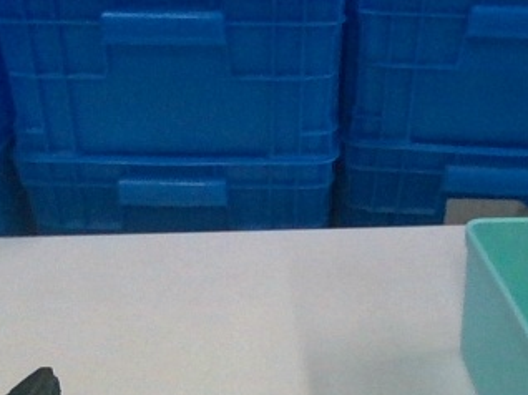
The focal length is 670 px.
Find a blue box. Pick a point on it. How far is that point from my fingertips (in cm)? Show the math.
Where the fingertips would meet: pixel (340, 375), depth: about 10.0 cm
Blue box: pixel (127, 67), depth: about 59.1 cm
Forward = object depth - fingertip depth = 59.1 - 10.0 = 49.1 cm
Right of the fingertips: about -14.5 cm
Down from the fingertips: about -16.1 cm
Straight-line distance = sqrt(forward^2 + right^2 + down^2) = sqrt(49.1^2 + (-14.5)^2 + (-16.1)^2) = 53.7 cm
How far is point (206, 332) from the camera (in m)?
0.499
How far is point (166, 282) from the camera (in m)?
0.551
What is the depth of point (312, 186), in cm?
65.9
